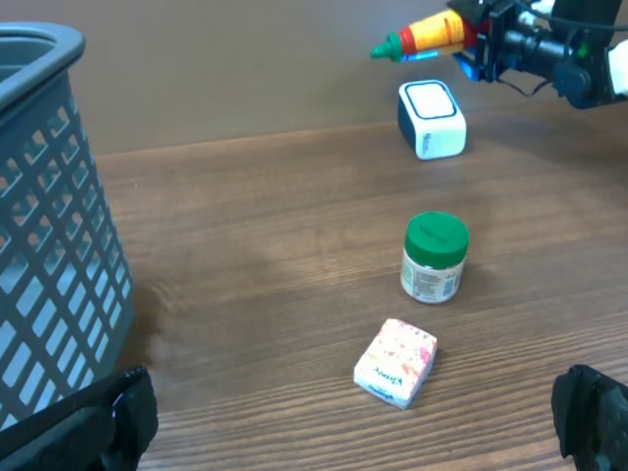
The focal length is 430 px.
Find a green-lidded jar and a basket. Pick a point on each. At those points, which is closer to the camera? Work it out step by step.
Green-lidded jar: at (436, 241), depth ≈ 43.9 cm
Basket: at (35, 274), depth ≈ 27.7 cm
Compare the depths: 27.7 < 43.9
Answer: basket
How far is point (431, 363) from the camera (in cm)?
41.0
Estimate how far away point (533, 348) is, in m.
0.437
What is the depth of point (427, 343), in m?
0.413
